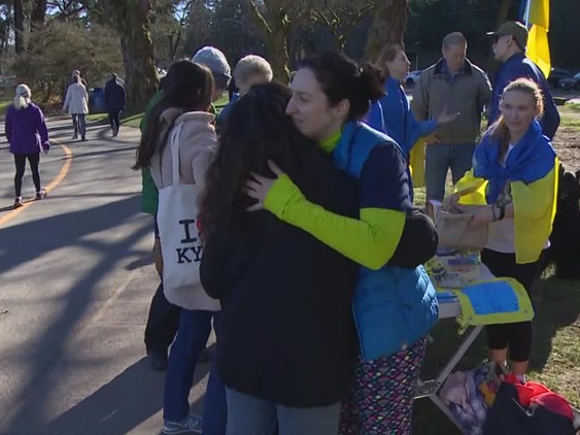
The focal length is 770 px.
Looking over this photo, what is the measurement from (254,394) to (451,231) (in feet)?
6.20

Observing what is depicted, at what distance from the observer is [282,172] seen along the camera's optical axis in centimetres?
220

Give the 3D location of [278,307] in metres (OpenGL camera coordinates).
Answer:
(-0.03, -0.26, -2.22)

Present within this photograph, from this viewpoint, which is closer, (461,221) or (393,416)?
(393,416)

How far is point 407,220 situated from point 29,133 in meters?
8.87

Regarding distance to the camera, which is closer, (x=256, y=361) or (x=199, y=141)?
(x=256, y=361)

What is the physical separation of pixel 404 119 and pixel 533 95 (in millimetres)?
1784

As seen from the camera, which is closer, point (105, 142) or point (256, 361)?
point (256, 361)

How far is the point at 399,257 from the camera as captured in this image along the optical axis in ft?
7.56

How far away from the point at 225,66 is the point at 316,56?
2062 millimetres

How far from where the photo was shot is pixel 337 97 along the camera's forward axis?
7.47 feet

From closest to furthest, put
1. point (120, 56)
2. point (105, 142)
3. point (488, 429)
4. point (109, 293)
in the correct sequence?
point (488, 429) < point (109, 293) < point (105, 142) < point (120, 56)

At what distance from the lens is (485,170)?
4.13 meters

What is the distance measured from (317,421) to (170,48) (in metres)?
59.8

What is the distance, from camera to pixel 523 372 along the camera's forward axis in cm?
404

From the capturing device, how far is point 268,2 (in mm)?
21788

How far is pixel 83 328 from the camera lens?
5454 mm

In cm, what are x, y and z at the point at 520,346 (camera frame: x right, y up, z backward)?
(118, -66, -397)

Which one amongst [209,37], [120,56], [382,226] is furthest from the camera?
[209,37]

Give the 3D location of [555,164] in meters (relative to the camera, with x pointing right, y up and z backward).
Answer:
(1.33, 0.27, -3.90)

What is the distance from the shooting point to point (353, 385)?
8.10ft

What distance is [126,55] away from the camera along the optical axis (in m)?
27.0

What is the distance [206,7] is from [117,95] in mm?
37615
